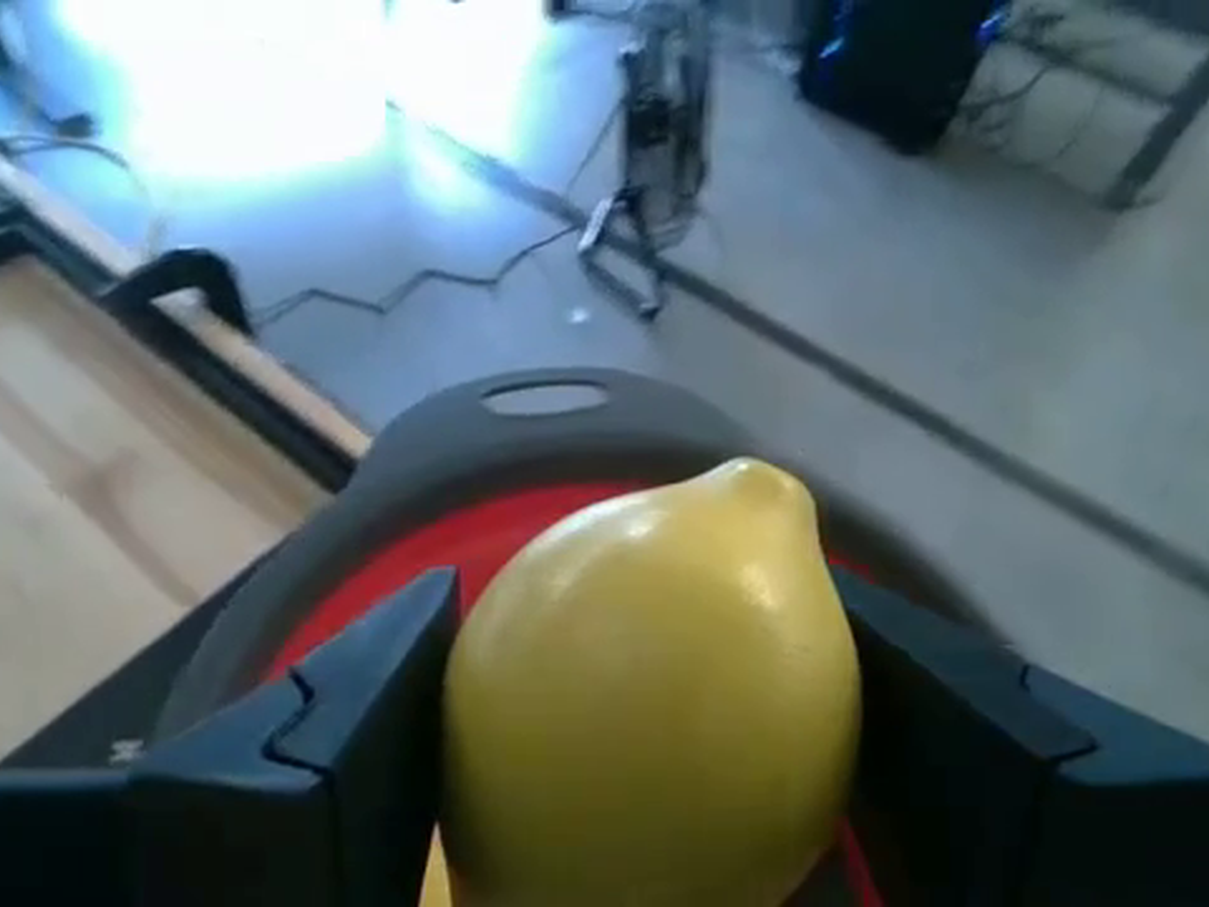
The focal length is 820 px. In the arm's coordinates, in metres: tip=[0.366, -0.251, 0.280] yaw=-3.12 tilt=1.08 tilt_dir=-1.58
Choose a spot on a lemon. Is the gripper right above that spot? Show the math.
Lemon: at (610, 734)
Spot straight below the gripper: (642, 592)
Offset right in the picture ≈ -0.008 m
Offset up in the picture ≈ -0.028 m
Picture right, in the arm's axes = (cos(yaw), sin(yaw)) = (cos(-3.12), sin(-3.12)) = (-1.000, -0.022)
Picture up, in the arm's axes = (-sin(yaw), cos(yaw)) = (0.022, -1.000)
Move = offset right × picture right + offset up × picture up = -0.008 × (-1.000, -0.022) + (-0.028) × (0.022, -1.000) = (0.007, 0.028) m
New position = tip + move = (0.366, -0.251) + (0.007, 0.028) = (0.373, -0.223) m
Distance to move = √(0.007² + 0.028²) = 0.029 m
Lined up (within 0.02 m)? 0.029 ≥ 0.02, so no
